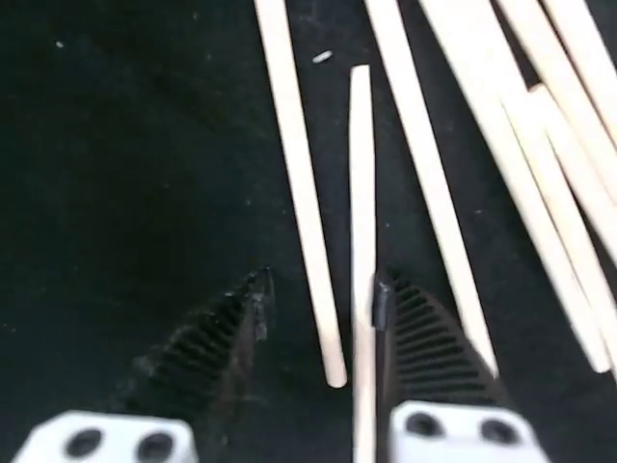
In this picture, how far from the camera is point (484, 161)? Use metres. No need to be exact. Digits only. 0.11
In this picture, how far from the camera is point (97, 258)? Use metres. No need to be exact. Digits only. 0.12
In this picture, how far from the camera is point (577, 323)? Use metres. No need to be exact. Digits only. 0.13
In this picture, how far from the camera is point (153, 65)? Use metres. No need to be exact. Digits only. 0.10
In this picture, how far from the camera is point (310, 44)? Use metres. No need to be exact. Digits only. 0.10
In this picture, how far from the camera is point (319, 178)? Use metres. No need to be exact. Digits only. 0.11
